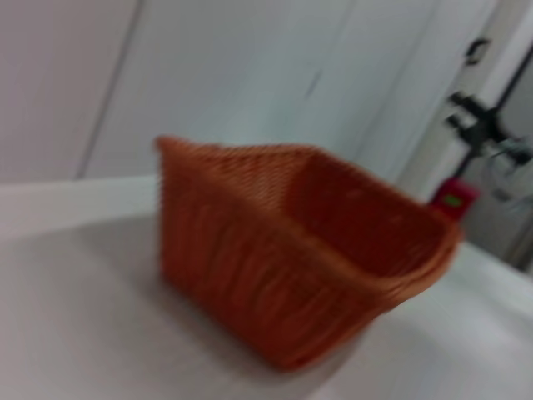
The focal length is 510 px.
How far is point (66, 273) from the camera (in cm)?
36.3
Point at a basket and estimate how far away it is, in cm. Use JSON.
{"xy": [291, 251], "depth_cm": 30.5}
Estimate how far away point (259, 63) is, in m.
0.657
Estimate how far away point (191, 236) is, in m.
0.365
